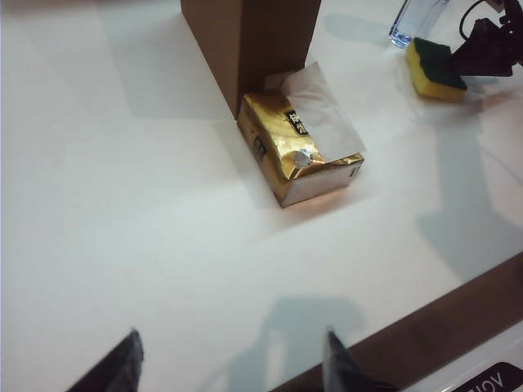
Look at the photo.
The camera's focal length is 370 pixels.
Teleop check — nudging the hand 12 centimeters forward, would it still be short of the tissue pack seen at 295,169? yes
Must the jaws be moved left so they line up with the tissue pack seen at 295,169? no
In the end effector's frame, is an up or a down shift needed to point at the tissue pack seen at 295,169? down
